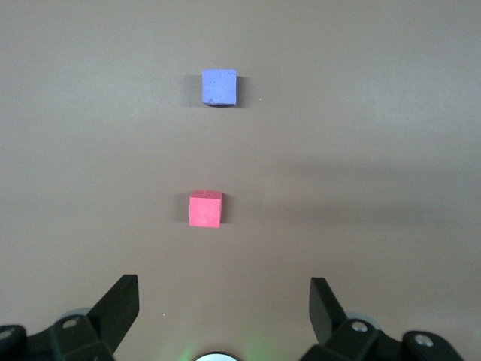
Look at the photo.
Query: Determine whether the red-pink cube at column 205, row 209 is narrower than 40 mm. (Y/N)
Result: N
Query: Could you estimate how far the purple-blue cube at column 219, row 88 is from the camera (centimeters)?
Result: 52.5 cm
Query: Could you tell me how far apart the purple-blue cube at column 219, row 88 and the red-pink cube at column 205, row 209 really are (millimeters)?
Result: 229 mm
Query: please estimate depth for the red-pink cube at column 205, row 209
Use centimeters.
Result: 57.1 cm
